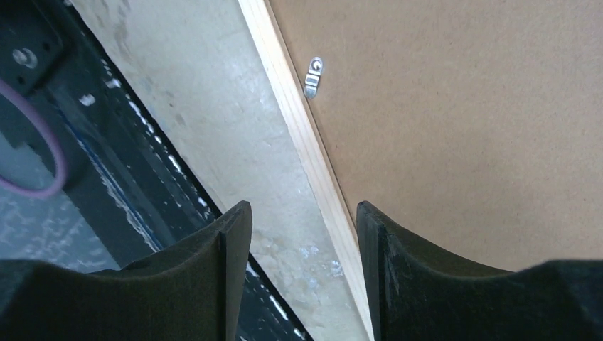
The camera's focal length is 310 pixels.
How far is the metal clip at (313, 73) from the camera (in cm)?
17.4
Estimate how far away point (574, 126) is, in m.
0.157
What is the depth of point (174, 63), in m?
0.215
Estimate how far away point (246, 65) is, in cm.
20.2
